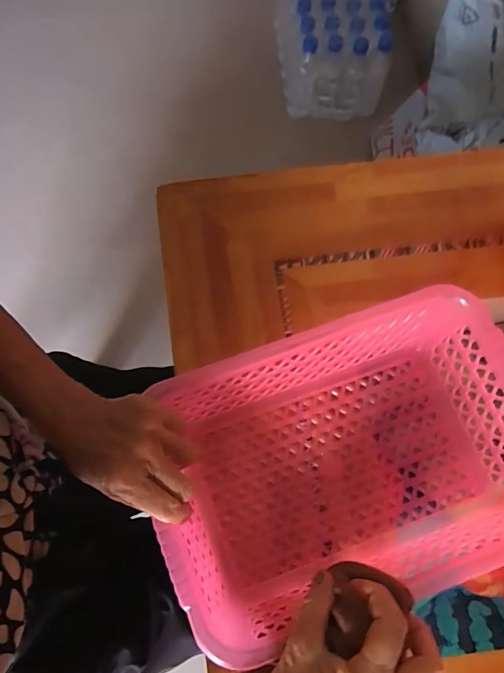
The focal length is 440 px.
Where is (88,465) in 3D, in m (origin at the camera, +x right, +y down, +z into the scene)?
(-0.115, 0.092, 0.292)

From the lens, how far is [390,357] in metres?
0.437

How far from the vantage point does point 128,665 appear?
36.7cm

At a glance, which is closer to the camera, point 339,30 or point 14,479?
point 14,479

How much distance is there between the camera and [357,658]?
237 millimetres

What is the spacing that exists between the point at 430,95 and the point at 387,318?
0.798m

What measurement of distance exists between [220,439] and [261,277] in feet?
0.580

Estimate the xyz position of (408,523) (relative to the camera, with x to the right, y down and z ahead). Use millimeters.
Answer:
(139, 170, 378)

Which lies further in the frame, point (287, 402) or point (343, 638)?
point (287, 402)

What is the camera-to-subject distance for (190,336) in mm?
453

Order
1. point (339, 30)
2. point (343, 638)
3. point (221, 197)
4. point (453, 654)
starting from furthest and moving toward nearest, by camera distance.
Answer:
1. point (339, 30)
2. point (221, 197)
3. point (453, 654)
4. point (343, 638)

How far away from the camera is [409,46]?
130.3 cm

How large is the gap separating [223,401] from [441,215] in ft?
1.030

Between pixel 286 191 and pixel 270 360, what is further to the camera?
pixel 286 191

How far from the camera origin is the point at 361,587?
27.1cm

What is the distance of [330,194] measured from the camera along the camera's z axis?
0.522m

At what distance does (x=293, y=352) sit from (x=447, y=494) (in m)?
0.196

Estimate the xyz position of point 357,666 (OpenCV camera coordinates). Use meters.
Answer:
(0.062, 0.195, 0.232)

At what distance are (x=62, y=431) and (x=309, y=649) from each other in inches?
8.77

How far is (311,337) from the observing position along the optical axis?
0.367m

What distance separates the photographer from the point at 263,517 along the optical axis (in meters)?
0.373

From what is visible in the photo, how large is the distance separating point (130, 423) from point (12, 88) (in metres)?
1.611

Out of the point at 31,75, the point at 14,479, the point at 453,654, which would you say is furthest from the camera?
the point at 31,75
